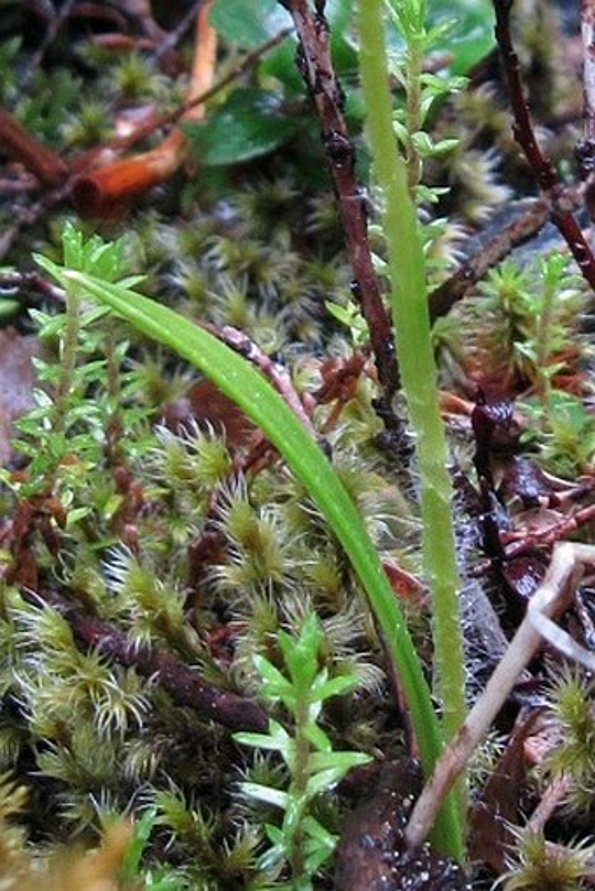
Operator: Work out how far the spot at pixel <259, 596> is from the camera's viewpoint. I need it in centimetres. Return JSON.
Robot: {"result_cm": 19.2}
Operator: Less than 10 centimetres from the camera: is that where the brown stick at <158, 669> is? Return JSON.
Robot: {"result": false}
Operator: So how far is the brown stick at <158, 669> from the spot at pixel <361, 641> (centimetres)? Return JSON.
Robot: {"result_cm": 2.1}
